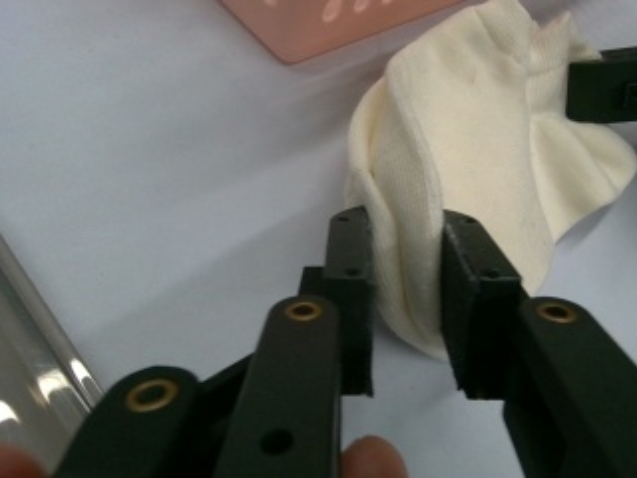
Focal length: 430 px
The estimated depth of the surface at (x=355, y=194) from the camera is 10.3 centimetres.
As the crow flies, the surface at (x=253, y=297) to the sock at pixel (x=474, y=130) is 8.3 centimetres.
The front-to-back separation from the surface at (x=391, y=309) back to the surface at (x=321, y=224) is 3.0 centimetres.
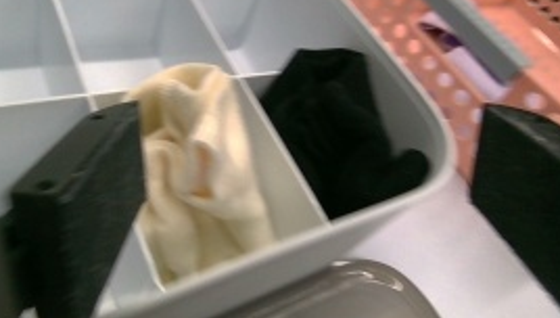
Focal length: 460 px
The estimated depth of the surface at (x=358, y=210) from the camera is 17.3 centimetres.
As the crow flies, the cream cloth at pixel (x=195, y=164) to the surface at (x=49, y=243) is 6.9 centimetres.
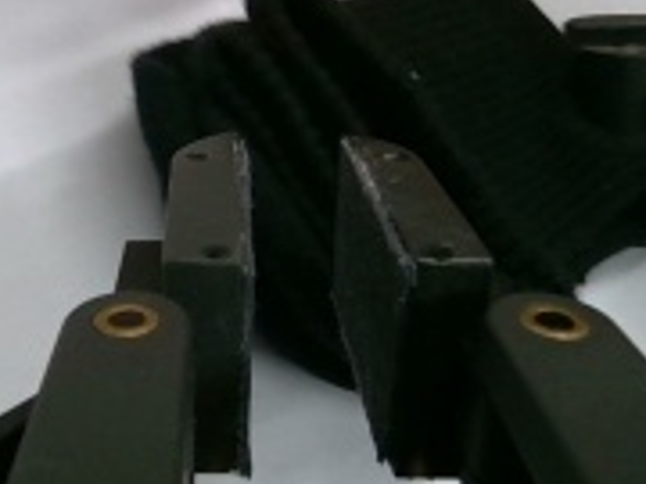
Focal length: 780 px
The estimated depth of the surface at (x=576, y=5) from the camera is 26.0 centimetres.
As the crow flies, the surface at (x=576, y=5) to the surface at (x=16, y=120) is 19.4 centimetres.
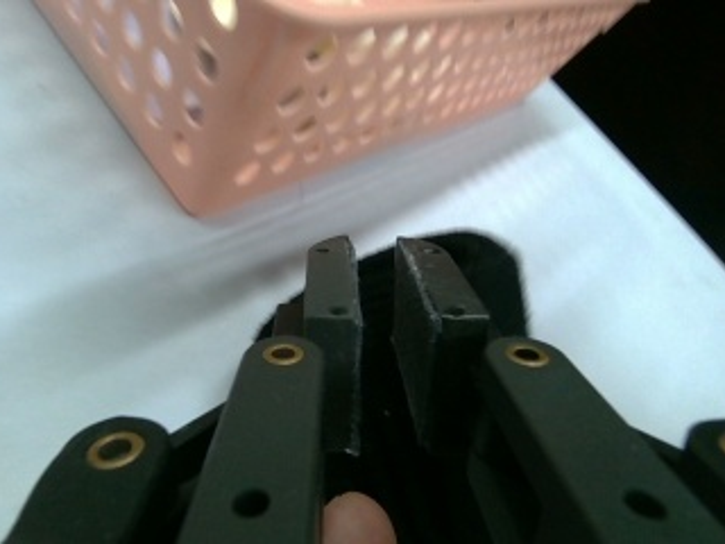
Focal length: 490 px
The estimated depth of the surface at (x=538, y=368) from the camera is 6.9 centimetres.
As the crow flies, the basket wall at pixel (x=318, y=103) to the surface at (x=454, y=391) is 8.9 centimetres.
